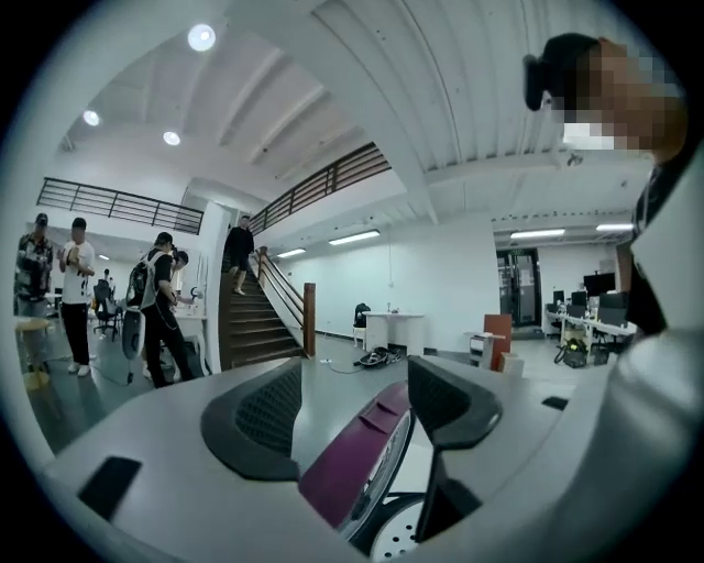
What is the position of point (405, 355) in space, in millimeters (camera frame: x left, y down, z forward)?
(-850, 1339, 2662)

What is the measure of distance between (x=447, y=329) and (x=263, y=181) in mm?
7885

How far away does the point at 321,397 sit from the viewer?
1495 millimetres

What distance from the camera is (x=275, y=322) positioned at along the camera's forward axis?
9.899 ft

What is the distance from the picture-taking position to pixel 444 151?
56.21 inches

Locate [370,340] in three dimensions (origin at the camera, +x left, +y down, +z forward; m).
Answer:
(-0.251, 1.123, 2.901)

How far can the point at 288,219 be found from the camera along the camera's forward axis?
133.89 inches

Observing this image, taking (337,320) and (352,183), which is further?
(337,320)

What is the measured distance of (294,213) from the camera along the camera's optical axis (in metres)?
3.298

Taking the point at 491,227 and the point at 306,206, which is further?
the point at 306,206

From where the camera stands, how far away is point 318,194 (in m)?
3.157

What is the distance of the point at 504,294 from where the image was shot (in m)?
4.021

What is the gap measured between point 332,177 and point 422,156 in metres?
1.977

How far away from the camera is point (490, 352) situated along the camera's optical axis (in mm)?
1978

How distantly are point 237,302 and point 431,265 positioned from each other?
3.846m

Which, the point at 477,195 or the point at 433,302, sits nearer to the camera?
the point at 477,195

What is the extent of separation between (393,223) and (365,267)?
3.728 feet

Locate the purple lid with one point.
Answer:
(356, 456)
